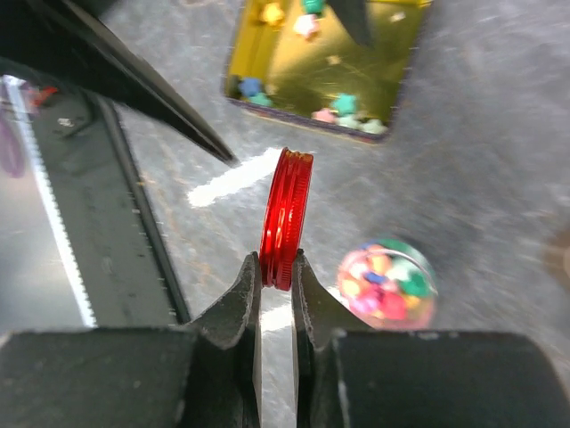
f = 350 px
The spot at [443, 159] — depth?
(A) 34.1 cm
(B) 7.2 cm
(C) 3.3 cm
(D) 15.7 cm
(A) 34.1 cm
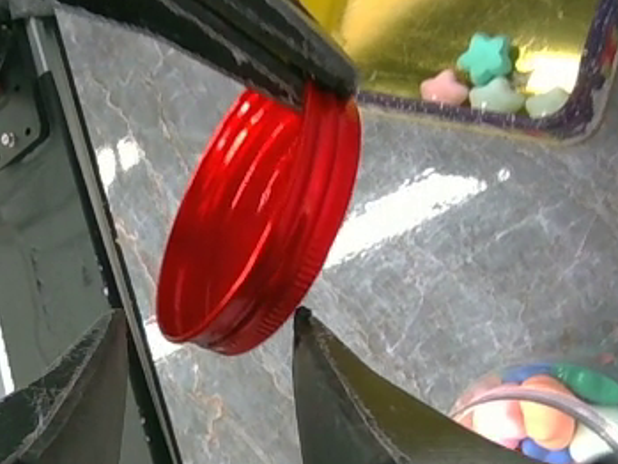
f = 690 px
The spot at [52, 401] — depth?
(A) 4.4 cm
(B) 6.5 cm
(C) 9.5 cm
(C) 9.5 cm
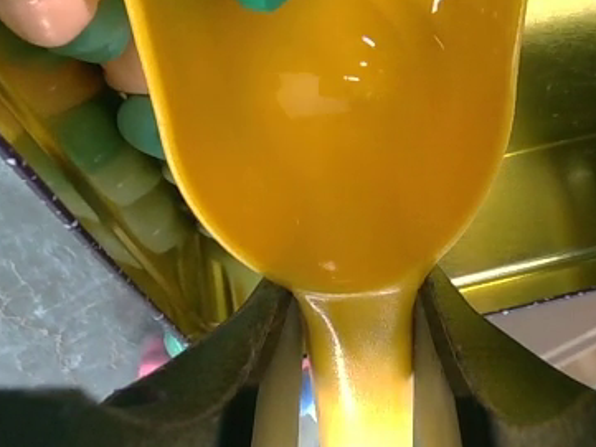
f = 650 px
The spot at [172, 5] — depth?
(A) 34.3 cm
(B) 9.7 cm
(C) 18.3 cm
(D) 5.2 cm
(B) 9.7 cm
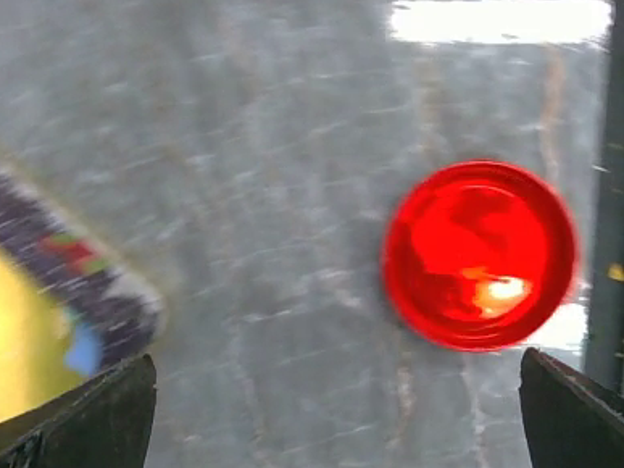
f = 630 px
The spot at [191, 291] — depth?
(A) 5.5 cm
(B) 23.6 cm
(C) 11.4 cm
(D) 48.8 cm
(B) 23.6 cm
